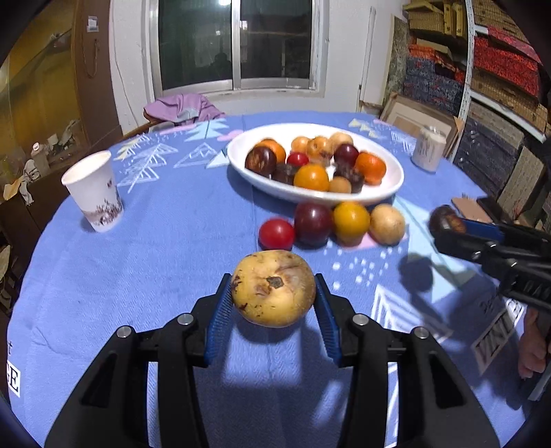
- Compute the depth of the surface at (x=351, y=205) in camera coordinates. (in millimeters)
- Estimated at 187 millimeters.
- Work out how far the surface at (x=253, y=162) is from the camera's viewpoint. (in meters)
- It's 0.230 meters away.
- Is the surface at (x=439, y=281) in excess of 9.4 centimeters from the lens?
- yes
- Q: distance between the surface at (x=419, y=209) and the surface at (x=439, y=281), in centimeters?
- approx 12.2 centimeters
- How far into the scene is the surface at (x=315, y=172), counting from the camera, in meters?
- The depth is 0.210 meters.
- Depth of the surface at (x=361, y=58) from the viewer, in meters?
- Estimated at 1.033 meters.
